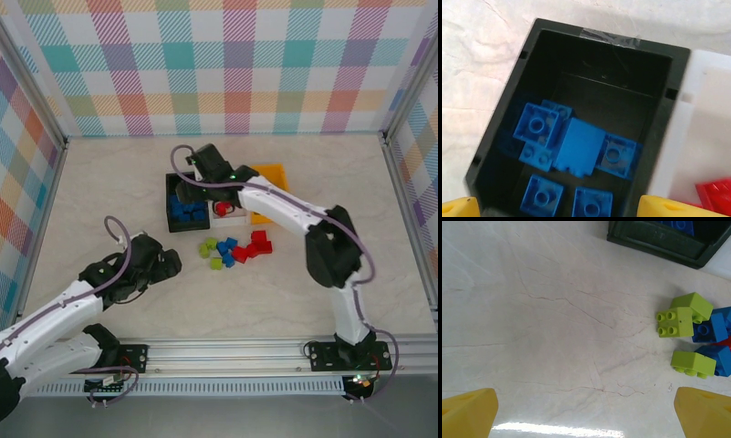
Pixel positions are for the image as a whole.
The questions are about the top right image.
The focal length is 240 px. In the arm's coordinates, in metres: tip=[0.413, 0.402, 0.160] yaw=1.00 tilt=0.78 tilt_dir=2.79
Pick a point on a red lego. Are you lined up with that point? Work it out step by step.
Red lego: pixel (725, 194)
Spot straight below the gripper: (586, 200)
Offset right in the image ≈ 0.094 m
Offset up in the image ≈ 0.003 m
Image right, in the arm's axes = (cos(yaw), sin(yaw)) = (cos(1.00), sin(1.00)) = (0.540, 0.841)
Image up, in the arm's axes = (-sin(yaw), cos(yaw)) = (-0.841, 0.540)
Move = offset right × image right + offset up × image up = 0.094 × (0.540, 0.841) + 0.003 × (-0.841, 0.540) = (0.048, 0.081) m
Target = tip + move = (0.413, 0.402) + (0.048, 0.081) = (0.461, 0.483) m
Distance to move = √(0.048² + 0.081²) = 0.094 m
Lined up (within 0.02 m)? 0.094 ≥ 0.02, so no
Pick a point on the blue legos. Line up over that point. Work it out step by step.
Blue legos: pixel (579, 148)
Spot straight below the gripper: (586, 200)
Offset right in the image ≈ -0.001 m
Offset up in the image ≈ 0.041 m
Image right, in the arm's axes = (cos(yaw), sin(yaw)) = (cos(1.00), sin(1.00)) = (0.540, 0.841)
Image up, in the arm's axes = (-sin(yaw), cos(yaw)) = (-0.841, 0.540)
Move = offset right × image right + offset up × image up = -0.001 × (0.540, 0.841) + 0.041 × (-0.841, 0.540) = (-0.035, 0.021) m
Target = tip + move = (0.413, 0.402) + (-0.035, 0.021) = (0.378, 0.423) m
Distance to move = √((-0.035)² + 0.021²) = 0.041 m
Lined up already (within 0.02 m)? 0.041 ≥ 0.02, so no
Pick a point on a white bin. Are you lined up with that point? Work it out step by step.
White bin: pixel (720, 114)
Spot straight below the gripper: (586, 200)
Offset right in the image ≈ 0.119 m
Offset up in the image ≈ 0.070 m
Image right, in the arm's axes = (cos(yaw), sin(yaw)) = (cos(1.00), sin(1.00)) = (0.540, 0.841)
Image up, in the arm's axes = (-sin(yaw), cos(yaw)) = (-0.841, 0.540)
Move = offset right × image right + offset up × image up = 0.119 × (0.540, 0.841) + 0.070 × (-0.841, 0.540) = (0.005, 0.138) m
Target = tip + move = (0.413, 0.402) + (0.005, 0.138) = (0.418, 0.540) m
Distance to move = √(0.005² + 0.138²) = 0.138 m
Lined up (within 0.02 m)? 0.138 ≥ 0.02, so no
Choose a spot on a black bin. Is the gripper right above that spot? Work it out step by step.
Black bin: pixel (502, 132)
Spot straight below the gripper: (586, 200)
Offset right in the image ≈ -0.059 m
Offset up in the image ≈ 0.053 m
Image right, in the arm's axes = (cos(yaw), sin(yaw)) = (cos(1.00), sin(1.00)) = (0.540, 0.841)
Image up, in the arm's axes = (-sin(yaw), cos(yaw)) = (-0.841, 0.540)
Move = offset right × image right + offset up × image up = -0.059 × (0.540, 0.841) + 0.053 × (-0.841, 0.540) = (-0.076, -0.021) m
Target = tip + move = (0.413, 0.402) + (-0.076, -0.021) = (0.337, 0.381) m
Distance to move = √((-0.076)² + (-0.021)²) = 0.079 m
Lined up (within 0.02 m)? 0.079 ≥ 0.02, so no
